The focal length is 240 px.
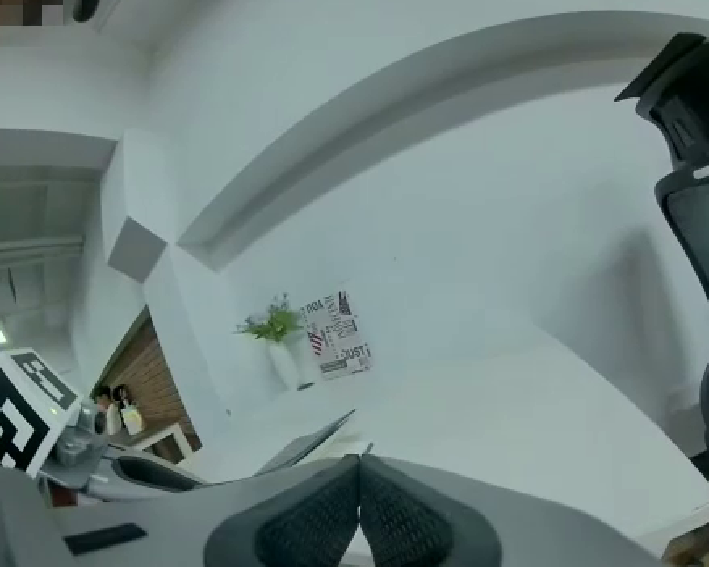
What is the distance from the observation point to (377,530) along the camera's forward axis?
68mm

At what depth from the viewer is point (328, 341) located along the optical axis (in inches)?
29.32

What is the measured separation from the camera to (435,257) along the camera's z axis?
663mm

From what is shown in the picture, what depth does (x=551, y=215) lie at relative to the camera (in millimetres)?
535

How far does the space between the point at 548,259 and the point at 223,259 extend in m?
1.162

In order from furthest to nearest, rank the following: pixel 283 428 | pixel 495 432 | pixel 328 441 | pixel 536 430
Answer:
pixel 283 428, pixel 328 441, pixel 495 432, pixel 536 430

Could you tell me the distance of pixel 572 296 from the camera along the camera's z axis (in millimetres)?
512

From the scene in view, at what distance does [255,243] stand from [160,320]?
63.0 centimetres

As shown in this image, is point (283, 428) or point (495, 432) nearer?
point (495, 432)

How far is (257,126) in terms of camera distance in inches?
27.57

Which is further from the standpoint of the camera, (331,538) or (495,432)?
(495,432)

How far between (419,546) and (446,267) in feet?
2.157

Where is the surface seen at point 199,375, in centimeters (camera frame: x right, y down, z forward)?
(-65.1, 35.7, 86.4)

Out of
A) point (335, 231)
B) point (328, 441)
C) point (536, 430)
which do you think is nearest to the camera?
point (536, 430)

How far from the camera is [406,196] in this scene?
691mm

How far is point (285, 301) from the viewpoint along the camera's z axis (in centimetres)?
78.8

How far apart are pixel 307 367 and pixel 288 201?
58.8cm

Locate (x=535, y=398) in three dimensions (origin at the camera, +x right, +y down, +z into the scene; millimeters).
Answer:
(234, 137, 245)

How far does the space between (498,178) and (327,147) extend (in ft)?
1.730

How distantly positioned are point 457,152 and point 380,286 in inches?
17.31

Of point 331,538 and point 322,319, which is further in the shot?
point 322,319

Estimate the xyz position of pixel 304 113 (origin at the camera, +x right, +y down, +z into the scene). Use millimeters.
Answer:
(-136, -477, 634)

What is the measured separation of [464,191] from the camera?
2.055 feet
